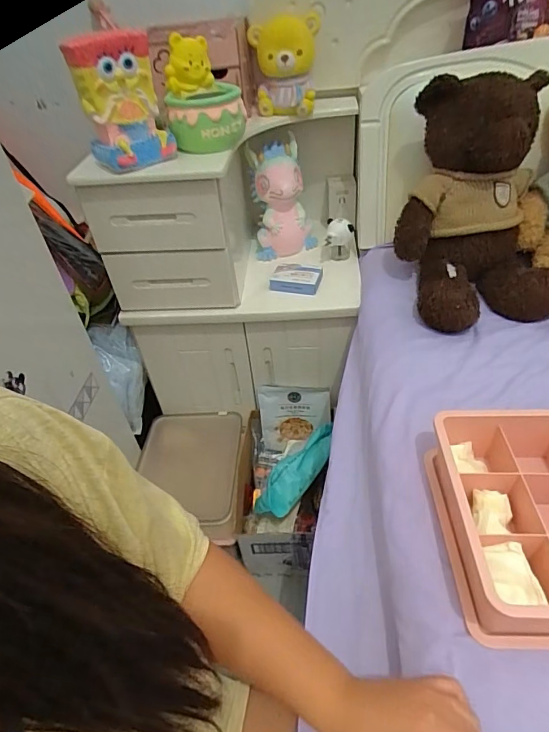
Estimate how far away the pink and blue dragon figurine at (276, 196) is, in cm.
99.9
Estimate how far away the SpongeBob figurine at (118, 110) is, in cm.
69.4
